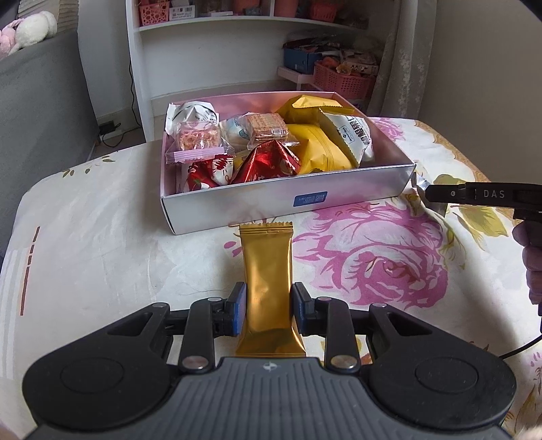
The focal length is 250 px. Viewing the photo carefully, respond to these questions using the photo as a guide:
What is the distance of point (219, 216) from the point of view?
8.24 inches

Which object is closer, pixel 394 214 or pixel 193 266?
pixel 193 266

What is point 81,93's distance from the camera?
0.617 meters

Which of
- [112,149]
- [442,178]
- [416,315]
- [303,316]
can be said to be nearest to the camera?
[303,316]

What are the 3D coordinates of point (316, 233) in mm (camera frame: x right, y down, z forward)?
(43, 3, 224)

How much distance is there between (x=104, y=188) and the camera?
0.240 m

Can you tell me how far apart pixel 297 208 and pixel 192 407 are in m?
0.199

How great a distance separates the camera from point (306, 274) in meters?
0.197

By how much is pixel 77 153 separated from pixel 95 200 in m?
0.593

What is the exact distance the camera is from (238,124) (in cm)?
27.2

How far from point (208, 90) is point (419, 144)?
974 mm

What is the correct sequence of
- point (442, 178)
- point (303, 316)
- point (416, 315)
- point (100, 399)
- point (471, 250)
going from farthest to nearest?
point (442, 178), point (471, 250), point (416, 315), point (303, 316), point (100, 399)

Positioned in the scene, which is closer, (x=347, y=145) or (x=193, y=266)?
(x=193, y=266)

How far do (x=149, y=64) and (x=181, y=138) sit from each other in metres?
0.967

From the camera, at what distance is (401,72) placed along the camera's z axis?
2.114 feet

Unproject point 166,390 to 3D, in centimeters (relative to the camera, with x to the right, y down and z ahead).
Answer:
(-2.4, 3.8, 4.7)

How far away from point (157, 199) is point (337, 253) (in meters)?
0.181

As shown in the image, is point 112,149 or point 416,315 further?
point 112,149

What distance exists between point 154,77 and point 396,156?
3.434ft

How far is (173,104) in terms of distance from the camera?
0.952ft

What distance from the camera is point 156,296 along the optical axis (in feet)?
0.574

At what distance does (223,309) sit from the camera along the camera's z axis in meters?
0.106

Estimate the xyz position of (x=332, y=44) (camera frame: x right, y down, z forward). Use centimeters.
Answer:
(26.4, -77.1, 81.6)
